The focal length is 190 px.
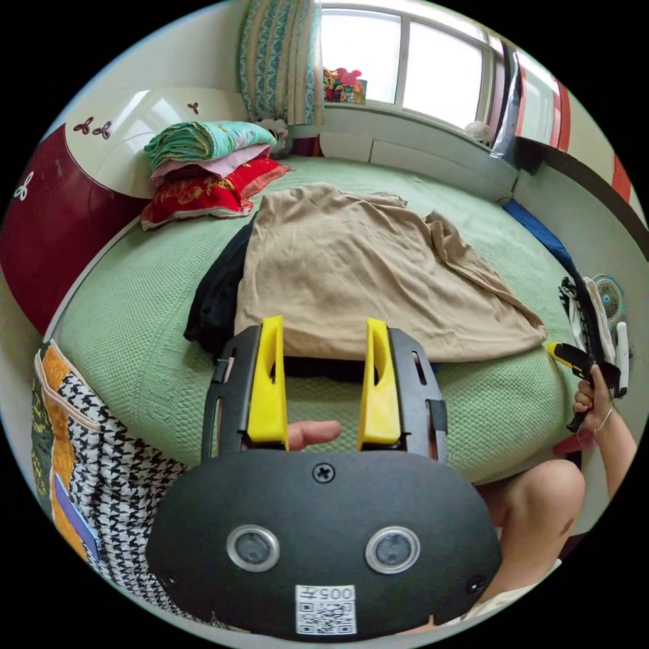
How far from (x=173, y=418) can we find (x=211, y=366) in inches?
2.56

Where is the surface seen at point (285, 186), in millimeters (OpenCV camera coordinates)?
(-130, -433, 474)

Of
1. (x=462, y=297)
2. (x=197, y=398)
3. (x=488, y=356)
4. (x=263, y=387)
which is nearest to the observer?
(x=263, y=387)

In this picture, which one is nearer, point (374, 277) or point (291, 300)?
point (291, 300)

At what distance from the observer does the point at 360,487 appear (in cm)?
4.3

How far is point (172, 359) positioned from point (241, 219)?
313 millimetres

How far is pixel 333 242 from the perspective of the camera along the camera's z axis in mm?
182

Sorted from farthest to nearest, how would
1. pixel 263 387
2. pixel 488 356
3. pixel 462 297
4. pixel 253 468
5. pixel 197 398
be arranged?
pixel 462 297 > pixel 488 356 > pixel 197 398 > pixel 263 387 > pixel 253 468

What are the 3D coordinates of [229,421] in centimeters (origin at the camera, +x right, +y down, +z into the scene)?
(-3.8, 3.5, 6.2)

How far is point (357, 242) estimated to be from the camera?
189mm

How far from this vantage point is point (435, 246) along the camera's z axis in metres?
0.267

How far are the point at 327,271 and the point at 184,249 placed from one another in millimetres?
289

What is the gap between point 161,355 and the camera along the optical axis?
155 millimetres

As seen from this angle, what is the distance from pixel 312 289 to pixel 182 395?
0.521ft

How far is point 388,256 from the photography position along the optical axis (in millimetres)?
200

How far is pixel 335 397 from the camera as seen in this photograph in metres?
0.161

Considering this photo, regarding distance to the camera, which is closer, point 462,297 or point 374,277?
point 374,277

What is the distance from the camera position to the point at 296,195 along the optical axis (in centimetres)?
21.5

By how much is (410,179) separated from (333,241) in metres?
0.919

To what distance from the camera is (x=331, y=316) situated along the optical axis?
0.162 meters

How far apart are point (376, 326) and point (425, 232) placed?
25.0 cm

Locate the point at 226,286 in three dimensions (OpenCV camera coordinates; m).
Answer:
(-0.099, -0.041, 0.166)

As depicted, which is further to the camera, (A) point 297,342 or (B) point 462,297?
(B) point 462,297
